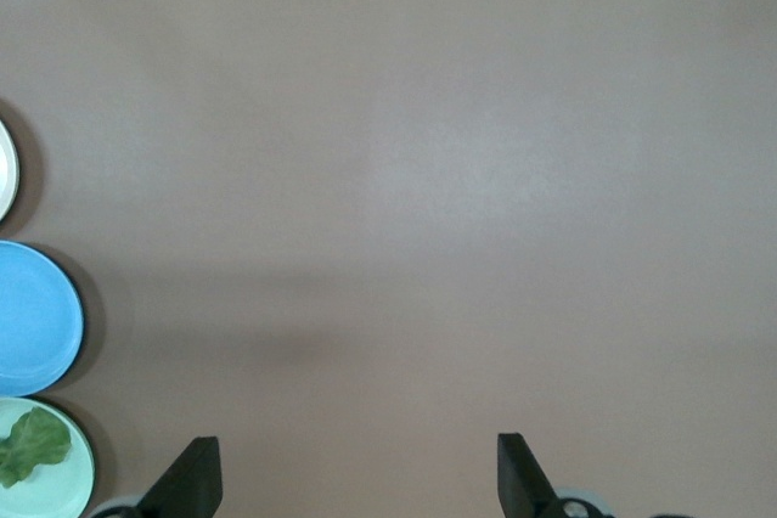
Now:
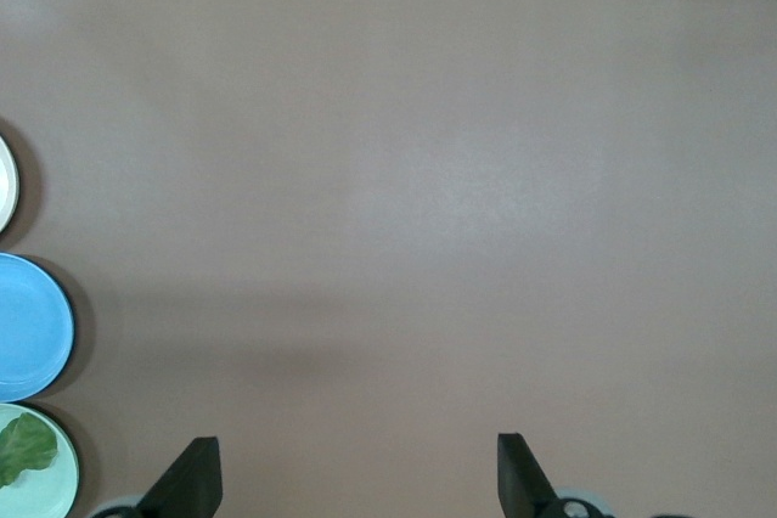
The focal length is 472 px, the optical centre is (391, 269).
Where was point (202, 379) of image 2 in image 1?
[218, 370]
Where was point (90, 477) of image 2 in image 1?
[106, 471]
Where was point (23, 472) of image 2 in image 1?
[37, 467]
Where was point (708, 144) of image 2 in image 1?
[753, 114]
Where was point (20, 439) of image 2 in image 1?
[32, 434]
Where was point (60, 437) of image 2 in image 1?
[73, 431]
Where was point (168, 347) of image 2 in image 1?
[182, 336]
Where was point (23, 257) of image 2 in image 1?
[26, 244]
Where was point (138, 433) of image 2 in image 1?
[153, 426]
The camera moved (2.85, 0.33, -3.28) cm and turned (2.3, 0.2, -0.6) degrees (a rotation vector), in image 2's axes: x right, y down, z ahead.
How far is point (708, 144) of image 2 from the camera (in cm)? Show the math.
In image 1: (753, 114)
Lens distortion: small
Corrected for the turn = (753, 114) rotated by (-2.3, -0.2, 0.6) degrees = (748, 139)
Disparity in x = 748 - 708 = 40 px
Pixels from centre = 748 - 391 = 357 px
Depth = (focal length × move right - pixels from centre × move ahead) / disparity = (472 × 2.85 - 357 × (-3.28)) / 40 = (1345.2 - (-1170.96)) / 40 = 2516.16 / 40 = 62.9 cm
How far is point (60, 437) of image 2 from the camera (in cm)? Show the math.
In image 1: (73, 431)
Lens distortion: small
Corrected for the turn = (73, 431) rotated by (-2.3, -0.2, 0.6) degrees = (64, 449)
Disparity in y = 449 - 437 = 12 px
Pixels from centre = 449 - 269 = 180 px
Depth = (focal length × move down - pixels from centre × move ahead) / disparity = (472 × 0.33 - 180 × (-3.28)) / 12 = (155.76 - (-590.4)) / 12 = 746.16 / 12 = 62.2 cm
